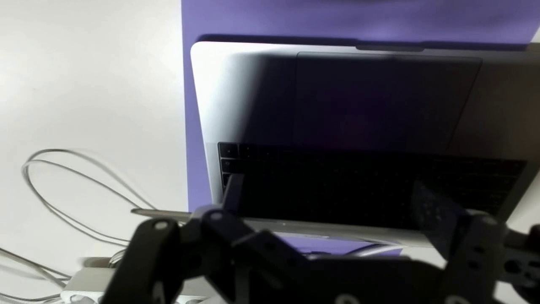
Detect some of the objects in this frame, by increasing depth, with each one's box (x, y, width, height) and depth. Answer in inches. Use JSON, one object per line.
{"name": "purple mat", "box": [181, 0, 359, 211], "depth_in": 8.9}
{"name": "silver laptop", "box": [191, 41, 349, 205], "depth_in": 11.5}
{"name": "white power strip", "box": [60, 268, 157, 36], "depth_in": 16.6}

